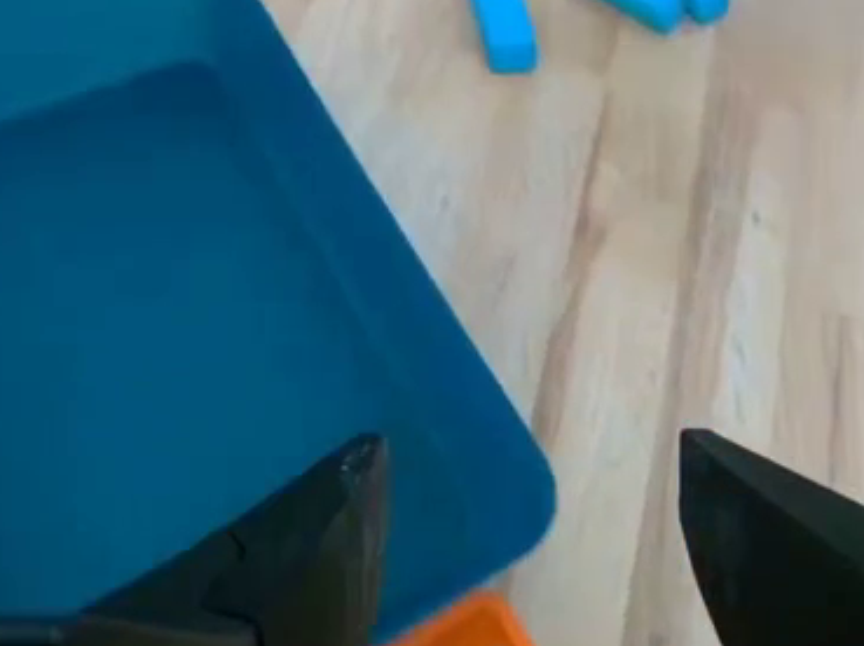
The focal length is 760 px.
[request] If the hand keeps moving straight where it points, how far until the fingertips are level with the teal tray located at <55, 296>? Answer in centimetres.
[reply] 16.5 cm
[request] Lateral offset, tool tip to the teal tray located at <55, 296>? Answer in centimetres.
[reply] left: 15.7 cm
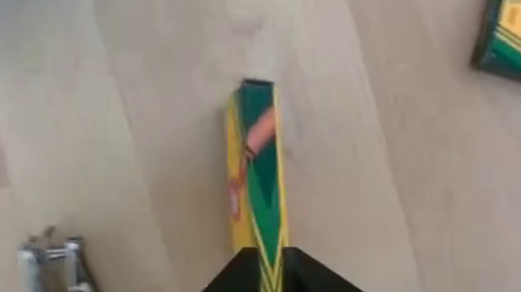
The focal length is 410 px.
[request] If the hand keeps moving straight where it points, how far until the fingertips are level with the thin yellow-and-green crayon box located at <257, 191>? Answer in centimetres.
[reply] 1.0 cm
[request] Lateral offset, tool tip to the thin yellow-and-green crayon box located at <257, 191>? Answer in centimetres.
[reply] left: 0.3 cm
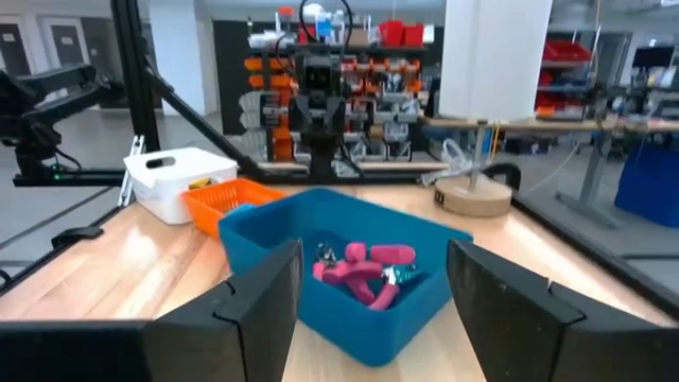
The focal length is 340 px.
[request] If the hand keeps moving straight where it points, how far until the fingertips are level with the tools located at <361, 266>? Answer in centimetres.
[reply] 22.6 cm
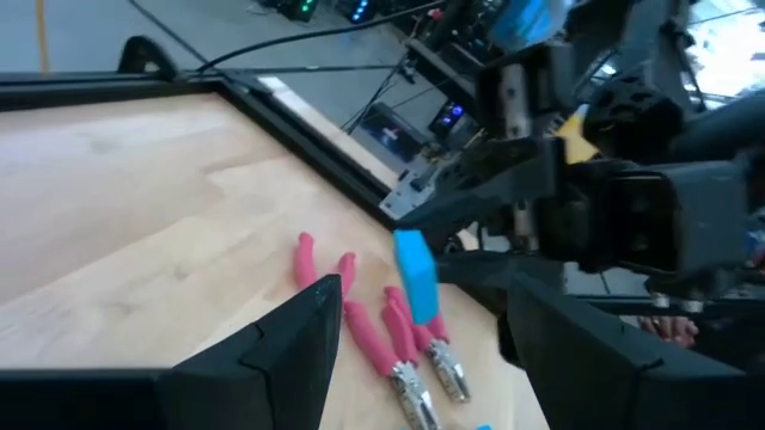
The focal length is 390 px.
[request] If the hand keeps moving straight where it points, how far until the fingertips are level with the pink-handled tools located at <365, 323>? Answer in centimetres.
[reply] 20.5 cm
